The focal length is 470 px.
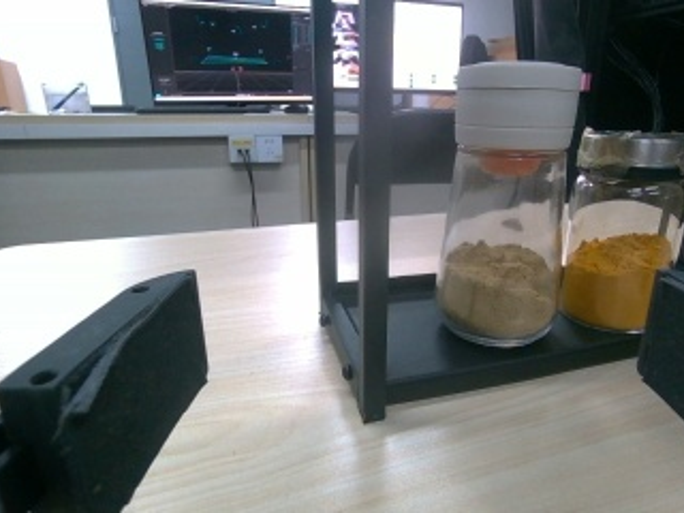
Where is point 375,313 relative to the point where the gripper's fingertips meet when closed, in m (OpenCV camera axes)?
(-0.003, 0.019, 0.107)

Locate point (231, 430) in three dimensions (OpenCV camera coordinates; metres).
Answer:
(-0.054, 0.086, 0.233)

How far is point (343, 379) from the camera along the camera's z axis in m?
0.28

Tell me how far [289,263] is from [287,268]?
0.051ft

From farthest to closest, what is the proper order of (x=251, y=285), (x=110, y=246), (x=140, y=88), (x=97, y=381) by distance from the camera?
(x=140, y=88), (x=110, y=246), (x=251, y=285), (x=97, y=381)

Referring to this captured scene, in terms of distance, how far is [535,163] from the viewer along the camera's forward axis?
0.26m

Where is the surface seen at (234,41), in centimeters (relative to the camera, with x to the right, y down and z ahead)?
(-41.5, -83.5, 184.5)

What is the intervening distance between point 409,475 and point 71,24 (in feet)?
13.80

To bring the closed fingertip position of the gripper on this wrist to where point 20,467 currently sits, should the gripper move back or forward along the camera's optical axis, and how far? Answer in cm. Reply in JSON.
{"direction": "back", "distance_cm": 5.3}

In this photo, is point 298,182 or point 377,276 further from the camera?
point 298,182

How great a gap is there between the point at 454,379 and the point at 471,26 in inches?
82.40

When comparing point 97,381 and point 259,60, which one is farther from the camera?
point 259,60

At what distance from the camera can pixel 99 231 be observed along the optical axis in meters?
1.56

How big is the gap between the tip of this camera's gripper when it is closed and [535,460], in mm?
140

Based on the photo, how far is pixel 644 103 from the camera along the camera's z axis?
154.9cm

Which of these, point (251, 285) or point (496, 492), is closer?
point (496, 492)

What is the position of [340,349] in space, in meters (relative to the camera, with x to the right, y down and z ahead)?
(0.000, 0.057, 0.288)

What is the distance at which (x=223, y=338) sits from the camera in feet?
1.08

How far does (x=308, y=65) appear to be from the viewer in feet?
6.40

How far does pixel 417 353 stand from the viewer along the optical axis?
0.28 metres

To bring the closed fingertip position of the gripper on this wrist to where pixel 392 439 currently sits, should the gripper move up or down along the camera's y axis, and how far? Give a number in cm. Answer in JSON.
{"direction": "down", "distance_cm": 8.0}

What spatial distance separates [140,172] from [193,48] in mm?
593

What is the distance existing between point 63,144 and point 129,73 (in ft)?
5.79

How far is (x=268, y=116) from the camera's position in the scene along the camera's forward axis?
1.61 meters

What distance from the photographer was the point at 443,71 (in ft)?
6.57

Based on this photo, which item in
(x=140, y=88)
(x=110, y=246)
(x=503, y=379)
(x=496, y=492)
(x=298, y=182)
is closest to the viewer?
(x=496, y=492)

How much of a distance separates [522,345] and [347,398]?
0.12 meters
